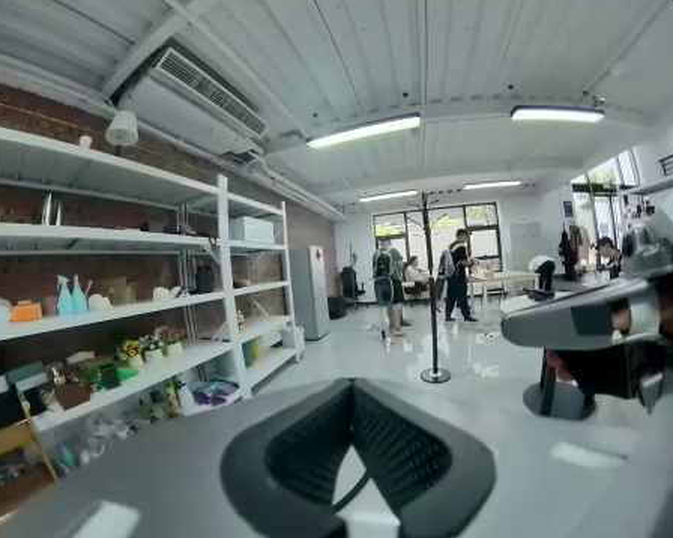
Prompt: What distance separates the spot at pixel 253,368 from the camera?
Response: The depth is 2.09 meters.

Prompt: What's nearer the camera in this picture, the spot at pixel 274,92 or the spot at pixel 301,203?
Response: The closer one is the spot at pixel 274,92.

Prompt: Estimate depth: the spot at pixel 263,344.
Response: Depth: 2.97 meters.

